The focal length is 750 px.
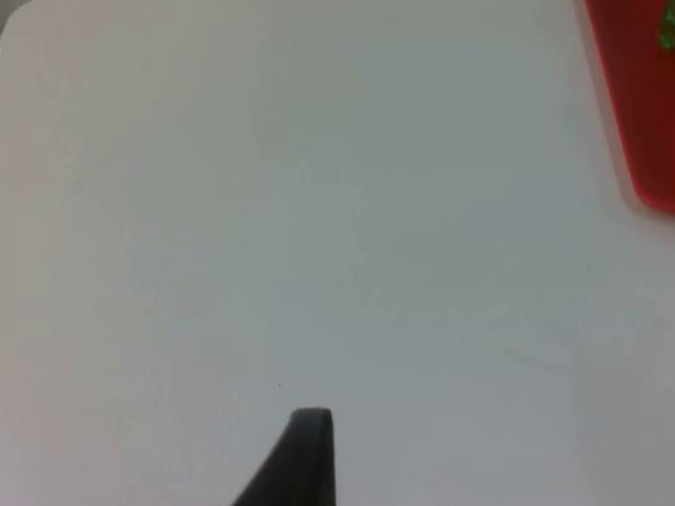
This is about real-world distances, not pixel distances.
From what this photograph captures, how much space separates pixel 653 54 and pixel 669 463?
0.364 metres

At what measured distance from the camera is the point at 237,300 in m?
0.492

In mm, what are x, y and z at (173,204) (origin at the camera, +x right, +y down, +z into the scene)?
(-119, -35, 552)

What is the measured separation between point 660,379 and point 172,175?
0.363m

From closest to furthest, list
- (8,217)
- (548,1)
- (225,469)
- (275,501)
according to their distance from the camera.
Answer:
1. (275,501)
2. (225,469)
3. (8,217)
4. (548,1)

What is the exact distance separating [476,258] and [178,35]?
36.1 cm

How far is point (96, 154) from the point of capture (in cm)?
59.2

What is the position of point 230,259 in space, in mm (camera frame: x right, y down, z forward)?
(-73, 5, 515)

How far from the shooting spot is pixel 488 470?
406 mm

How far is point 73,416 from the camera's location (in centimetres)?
44.6

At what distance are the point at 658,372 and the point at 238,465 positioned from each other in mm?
245

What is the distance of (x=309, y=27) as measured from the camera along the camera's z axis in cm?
68.3

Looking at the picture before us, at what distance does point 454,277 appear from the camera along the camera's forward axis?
492 mm

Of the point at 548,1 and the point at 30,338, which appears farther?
the point at 548,1

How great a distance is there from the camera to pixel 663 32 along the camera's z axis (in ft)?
2.049

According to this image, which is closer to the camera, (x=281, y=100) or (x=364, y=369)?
(x=364, y=369)

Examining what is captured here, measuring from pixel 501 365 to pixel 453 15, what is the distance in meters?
0.365

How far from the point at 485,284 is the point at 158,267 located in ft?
0.717

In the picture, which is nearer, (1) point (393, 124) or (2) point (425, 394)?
(2) point (425, 394)

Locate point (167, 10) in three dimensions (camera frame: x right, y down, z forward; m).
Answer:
(-0.159, -0.226, 0.714)

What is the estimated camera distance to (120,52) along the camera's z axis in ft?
2.220

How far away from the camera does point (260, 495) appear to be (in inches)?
3.55

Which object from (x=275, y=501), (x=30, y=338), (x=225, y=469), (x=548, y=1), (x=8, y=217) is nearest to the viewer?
(x=275, y=501)
